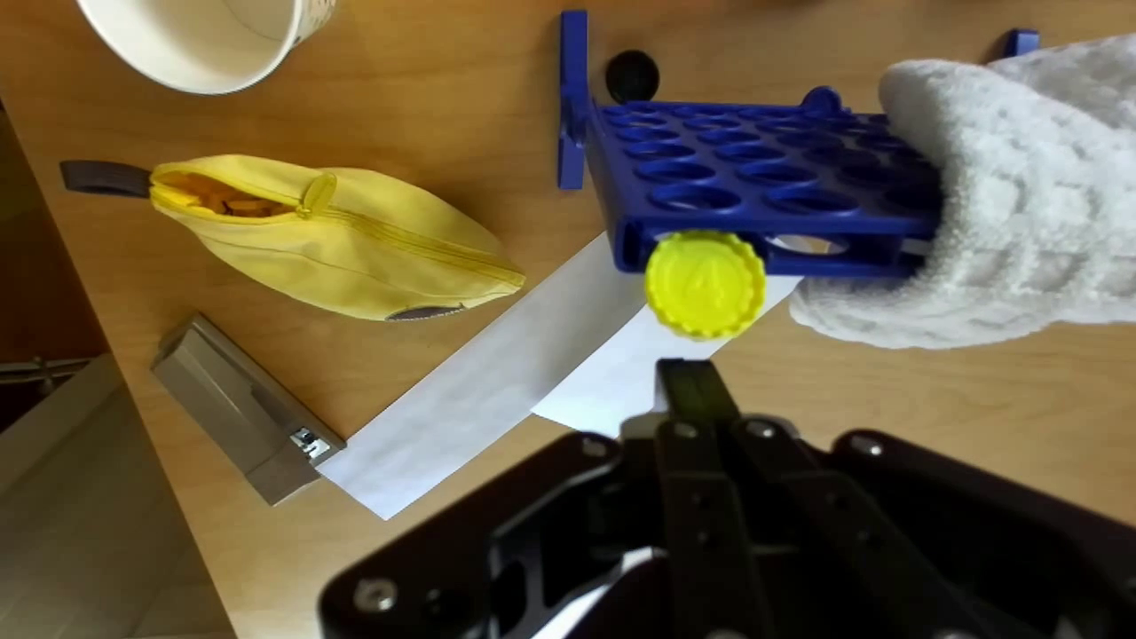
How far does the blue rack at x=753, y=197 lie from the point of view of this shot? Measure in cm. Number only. 19.5
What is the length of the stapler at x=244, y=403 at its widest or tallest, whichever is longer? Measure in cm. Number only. 13.4
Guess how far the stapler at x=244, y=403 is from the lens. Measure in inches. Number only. 17.2
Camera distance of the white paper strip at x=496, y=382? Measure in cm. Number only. 47.2
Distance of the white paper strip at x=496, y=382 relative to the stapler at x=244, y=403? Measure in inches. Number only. 6.6
